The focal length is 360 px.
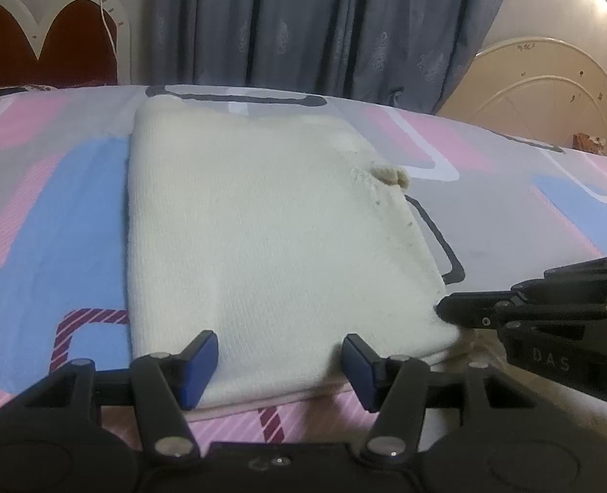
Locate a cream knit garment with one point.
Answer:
(266,243)

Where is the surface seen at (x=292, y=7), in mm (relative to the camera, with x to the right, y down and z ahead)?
(-26, -860, 1093)

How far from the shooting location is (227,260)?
17.5 cm

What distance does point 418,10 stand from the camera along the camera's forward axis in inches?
43.26

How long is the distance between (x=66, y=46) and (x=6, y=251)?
129.6 centimetres

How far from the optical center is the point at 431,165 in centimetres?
37.2

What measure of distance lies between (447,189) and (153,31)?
118.6 cm

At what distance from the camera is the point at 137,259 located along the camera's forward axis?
161 mm

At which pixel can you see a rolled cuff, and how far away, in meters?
(389, 177), 0.245 meters

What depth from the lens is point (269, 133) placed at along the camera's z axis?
26.6 cm

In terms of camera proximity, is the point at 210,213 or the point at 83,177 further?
the point at 83,177

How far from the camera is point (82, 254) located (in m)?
0.186

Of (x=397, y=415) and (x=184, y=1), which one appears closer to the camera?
(x=397, y=415)

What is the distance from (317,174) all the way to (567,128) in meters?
2.128

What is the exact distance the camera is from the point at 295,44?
1.188 m

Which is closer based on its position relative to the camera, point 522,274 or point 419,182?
point 522,274

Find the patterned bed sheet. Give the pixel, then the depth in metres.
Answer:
(23, 243), 0.179 metres

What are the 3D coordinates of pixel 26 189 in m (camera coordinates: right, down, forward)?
(-0.215, -0.048, 0.219)

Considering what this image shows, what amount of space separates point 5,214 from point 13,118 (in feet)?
0.698

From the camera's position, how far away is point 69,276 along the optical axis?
0.172 metres
